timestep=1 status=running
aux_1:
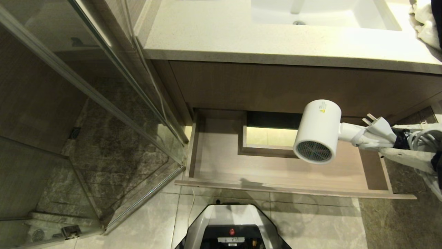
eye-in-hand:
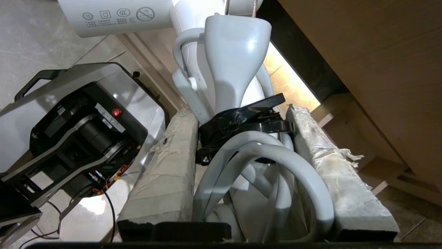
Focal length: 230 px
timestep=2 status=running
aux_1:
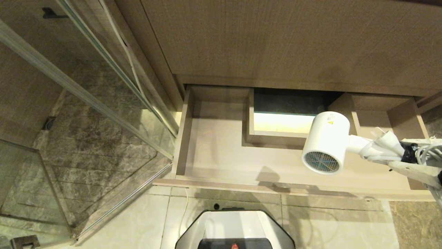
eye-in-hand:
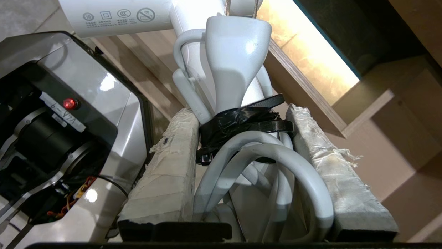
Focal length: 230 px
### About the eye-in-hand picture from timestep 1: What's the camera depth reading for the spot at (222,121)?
4.4 in

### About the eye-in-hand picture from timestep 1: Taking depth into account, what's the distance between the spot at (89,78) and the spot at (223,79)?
26.5 in

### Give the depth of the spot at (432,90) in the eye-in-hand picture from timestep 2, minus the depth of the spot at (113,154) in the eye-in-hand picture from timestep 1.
-15.2 in

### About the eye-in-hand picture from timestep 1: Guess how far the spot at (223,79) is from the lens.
4.5 in

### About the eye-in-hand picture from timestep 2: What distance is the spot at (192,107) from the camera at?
4.7 in

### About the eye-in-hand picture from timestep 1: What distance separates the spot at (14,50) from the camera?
33.6 in

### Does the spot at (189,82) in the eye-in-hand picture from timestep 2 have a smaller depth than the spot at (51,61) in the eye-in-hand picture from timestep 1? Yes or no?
Yes

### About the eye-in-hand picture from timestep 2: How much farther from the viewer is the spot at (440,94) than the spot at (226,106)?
9.1 in

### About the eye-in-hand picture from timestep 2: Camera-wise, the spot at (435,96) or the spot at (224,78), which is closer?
The spot at (224,78)

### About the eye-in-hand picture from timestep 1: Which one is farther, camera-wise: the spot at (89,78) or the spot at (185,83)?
The spot at (89,78)

